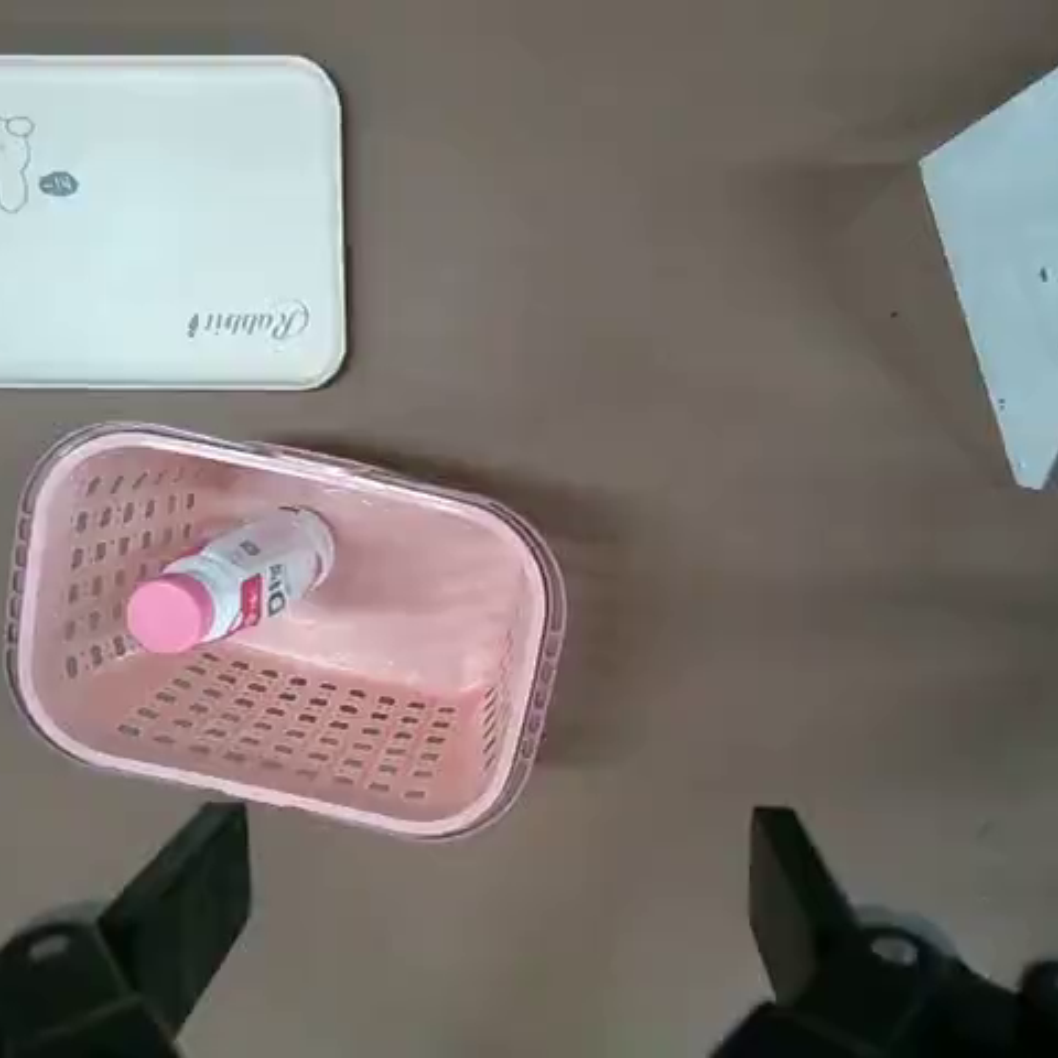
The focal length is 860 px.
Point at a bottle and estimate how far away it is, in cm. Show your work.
Position in the image: (261, 567)
Edge pixels: (211, 540), (250, 626)
Span in the image = √((250 - 211)² + (626 - 540)²) = 94 px
Actual span ≈ 5.3 cm
Depth = focal length · actual span / span in the image = 860 · 5.3 / 94 = 48.5 cm
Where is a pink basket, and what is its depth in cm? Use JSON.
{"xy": [382, 706], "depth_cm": 61.1}
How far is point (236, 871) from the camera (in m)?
0.139
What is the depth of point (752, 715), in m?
0.643
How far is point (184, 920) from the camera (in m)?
0.117
